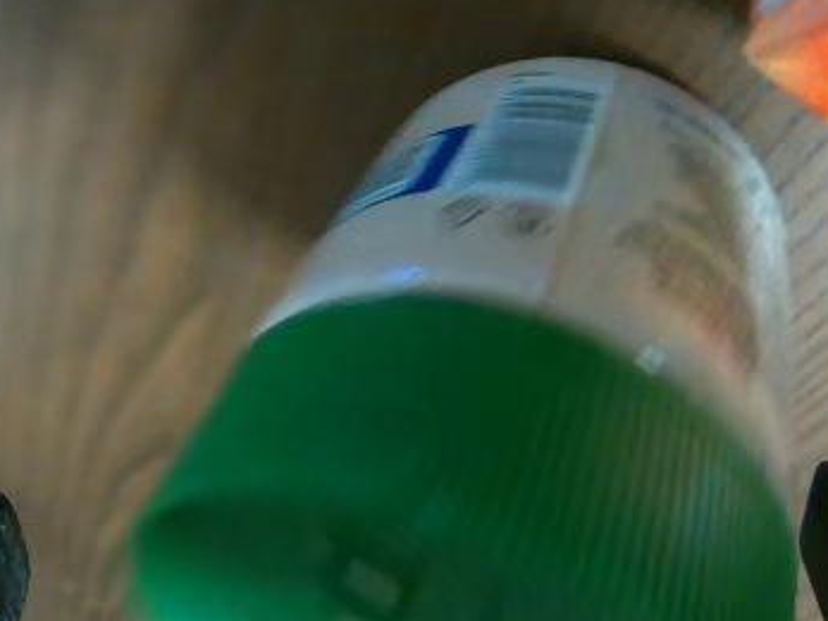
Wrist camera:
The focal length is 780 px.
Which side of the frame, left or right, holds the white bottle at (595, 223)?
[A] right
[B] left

A

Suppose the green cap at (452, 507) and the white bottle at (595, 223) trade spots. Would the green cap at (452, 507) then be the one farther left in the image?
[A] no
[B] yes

A

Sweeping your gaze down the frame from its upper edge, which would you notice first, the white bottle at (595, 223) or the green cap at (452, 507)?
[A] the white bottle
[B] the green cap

A

